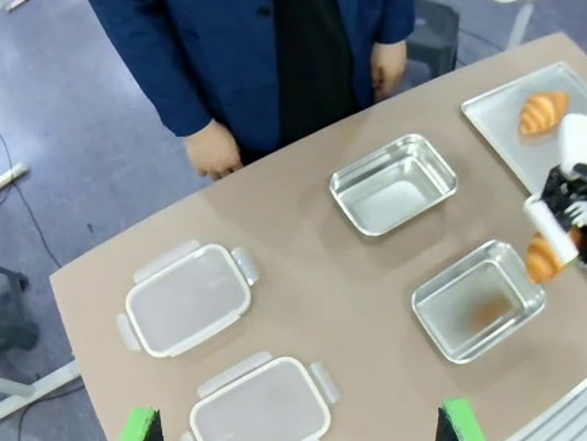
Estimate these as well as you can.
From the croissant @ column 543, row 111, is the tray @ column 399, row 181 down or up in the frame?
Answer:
Down.
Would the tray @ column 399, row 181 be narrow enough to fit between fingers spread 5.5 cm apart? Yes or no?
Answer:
No.
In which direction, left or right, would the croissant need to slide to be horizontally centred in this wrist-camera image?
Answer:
Left.
